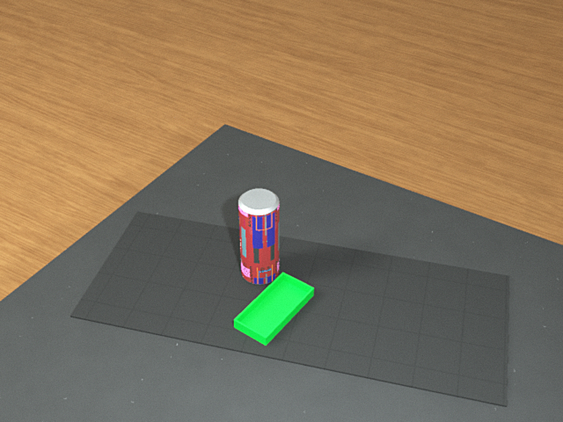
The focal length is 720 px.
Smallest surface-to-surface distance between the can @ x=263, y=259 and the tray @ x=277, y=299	0.7 centimeters
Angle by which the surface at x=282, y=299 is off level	0 degrees
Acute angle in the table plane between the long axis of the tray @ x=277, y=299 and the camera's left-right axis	54 degrees
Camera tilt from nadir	50 degrees
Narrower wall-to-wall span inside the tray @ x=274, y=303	4.7 centimeters
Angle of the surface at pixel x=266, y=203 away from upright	89 degrees
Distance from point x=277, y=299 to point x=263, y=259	5.8 centimeters
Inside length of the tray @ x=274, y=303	10.4 centimeters
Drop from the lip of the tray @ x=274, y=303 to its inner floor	1.2 centimeters
